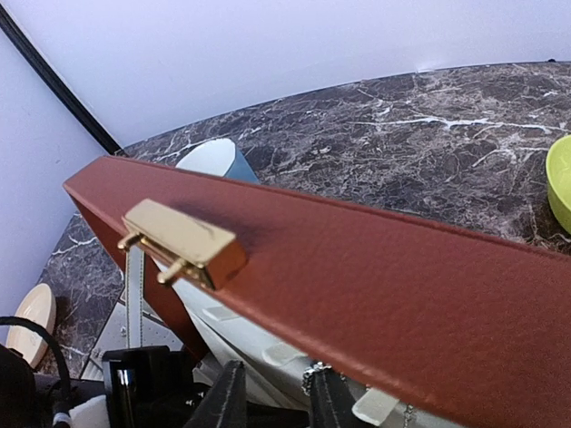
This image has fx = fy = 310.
Query: depth from camera for the spot at pixel (362, 25)
Result: That's 43.2 cm.
Query: Which sits further from the lens, the spot at pixel (212, 152) or the spot at pixel (215, 409)?
Result: The spot at pixel (212, 152), I'd say.
Query: What's the distance between the spot at pixel (215, 409) and the spot at pixel (362, 25)?
Result: 52.9 cm or so.
Query: Depth-wise, which is further back, the spot at pixel (365, 47) or the spot at pixel (484, 198)?
Result: the spot at pixel (365, 47)
Query: Is the spot at pixel (355, 414) nearer than 9 cm to the camera or not? (yes/no)
Result: Yes
